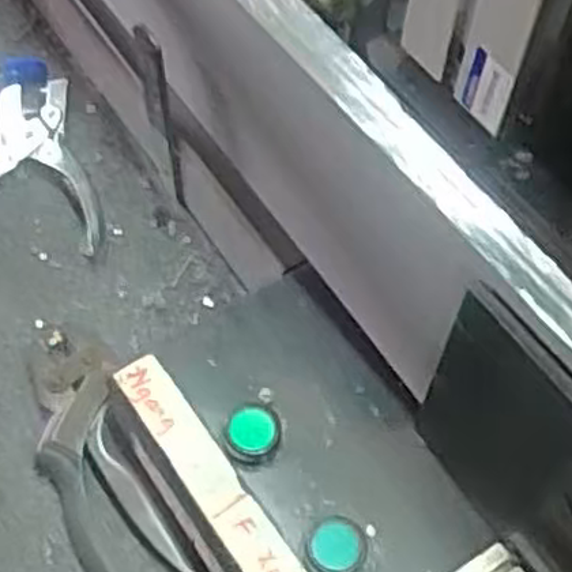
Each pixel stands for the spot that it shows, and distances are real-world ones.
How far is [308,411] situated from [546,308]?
15.9cm

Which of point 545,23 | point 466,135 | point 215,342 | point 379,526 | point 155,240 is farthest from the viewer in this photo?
point 155,240

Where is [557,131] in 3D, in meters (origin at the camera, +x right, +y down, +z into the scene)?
(0.120, -0.068, 0.411)

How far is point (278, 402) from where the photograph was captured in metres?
0.450

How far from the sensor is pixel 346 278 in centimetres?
47.5

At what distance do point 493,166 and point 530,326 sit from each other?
59 mm

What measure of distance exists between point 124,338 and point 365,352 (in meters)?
0.157

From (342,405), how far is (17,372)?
0.206 meters

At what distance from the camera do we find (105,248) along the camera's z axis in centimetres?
57.9

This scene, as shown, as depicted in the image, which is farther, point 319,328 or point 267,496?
point 319,328

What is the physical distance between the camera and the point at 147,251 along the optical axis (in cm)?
58.5

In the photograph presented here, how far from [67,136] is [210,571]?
0.310 metres

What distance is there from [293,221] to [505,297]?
182mm

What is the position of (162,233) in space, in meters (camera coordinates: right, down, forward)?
(-0.080, -0.034, 0.593)

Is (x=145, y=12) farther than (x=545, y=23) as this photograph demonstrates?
Yes

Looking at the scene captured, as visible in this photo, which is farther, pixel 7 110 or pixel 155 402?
pixel 7 110

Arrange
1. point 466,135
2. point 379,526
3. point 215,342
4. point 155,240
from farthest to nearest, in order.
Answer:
1. point 155,240
2. point 215,342
3. point 379,526
4. point 466,135

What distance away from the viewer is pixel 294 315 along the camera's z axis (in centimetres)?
48.3

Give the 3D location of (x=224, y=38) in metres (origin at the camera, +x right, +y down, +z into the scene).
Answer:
(-0.029, -0.114, 0.429)

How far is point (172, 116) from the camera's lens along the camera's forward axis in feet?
1.781

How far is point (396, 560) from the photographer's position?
41.2 cm

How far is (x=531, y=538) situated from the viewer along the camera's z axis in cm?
40.3

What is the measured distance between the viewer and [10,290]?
56.3 centimetres
